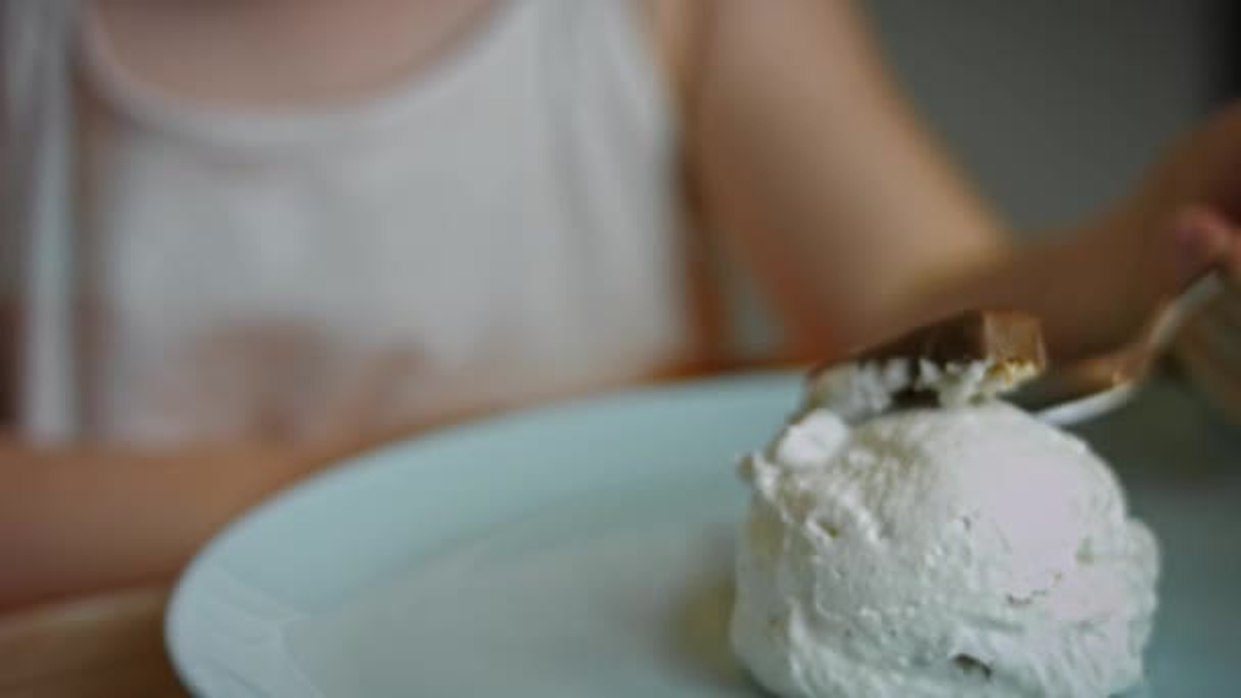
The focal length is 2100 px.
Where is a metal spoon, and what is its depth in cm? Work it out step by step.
Position in the image: (1113, 372)
Opposite edges: (1039, 417), (1223, 288)
Size in pixels = √((1223 - 1039)² + (417 - 288)²) = 225 px
Physical size ≈ 4.2 cm
Distance = focal length · physical size / size in pixels = 2100 · 4.2 / 225 = 39.2 cm
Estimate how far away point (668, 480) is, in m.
0.445
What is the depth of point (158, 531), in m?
0.475
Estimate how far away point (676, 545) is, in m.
0.413
